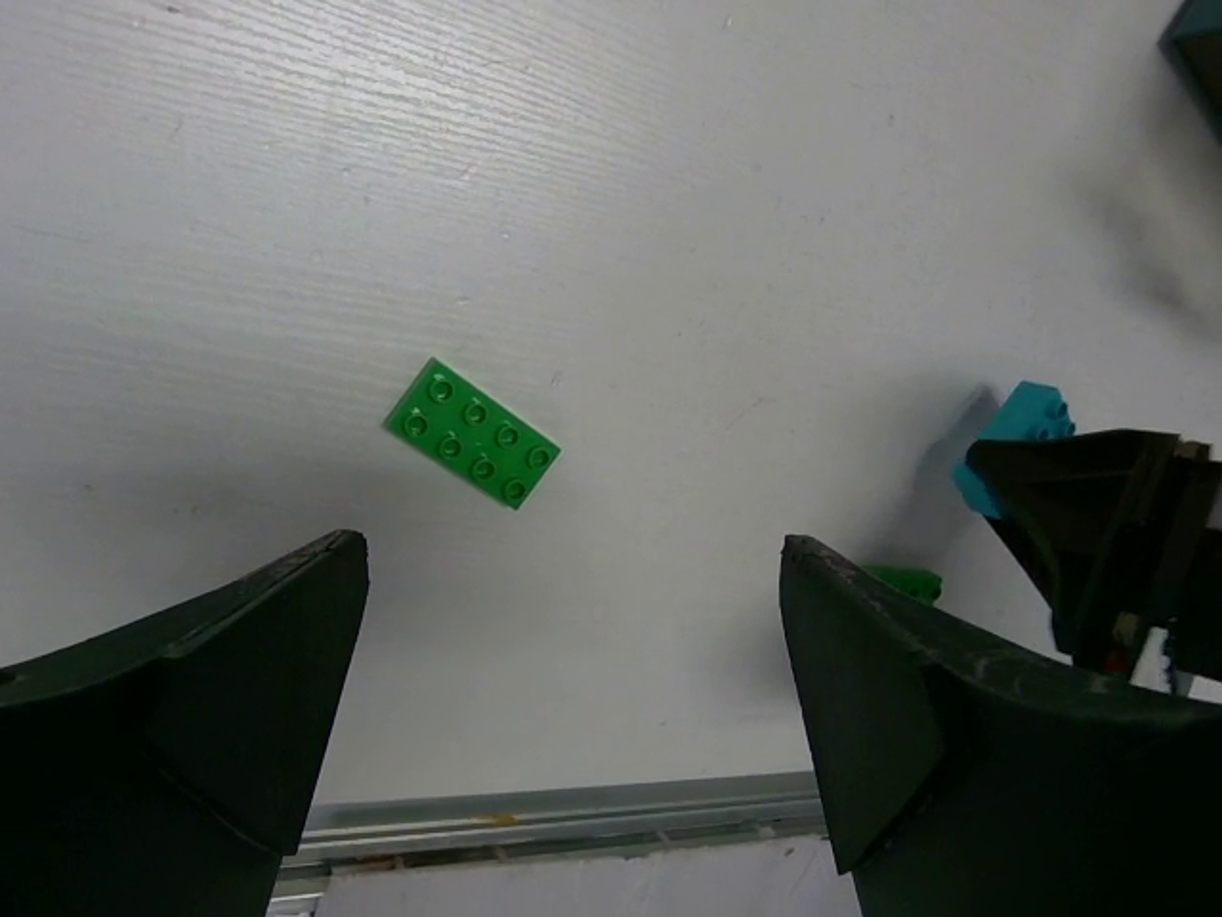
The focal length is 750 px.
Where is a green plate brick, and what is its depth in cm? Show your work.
Pixel: (447, 419)
Edge pixels: (407, 390), (536, 482)
Size in pixels = √((536 − 407)² + (482 − 390)²) = 158 px
Actual size ≈ 6.4 cm
Depth = focal length × actual size / size in pixels = 750 × 6.4 / 158 = 30.4 cm
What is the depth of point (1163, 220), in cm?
40.9
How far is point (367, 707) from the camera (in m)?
0.319
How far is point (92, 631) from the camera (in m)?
0.269
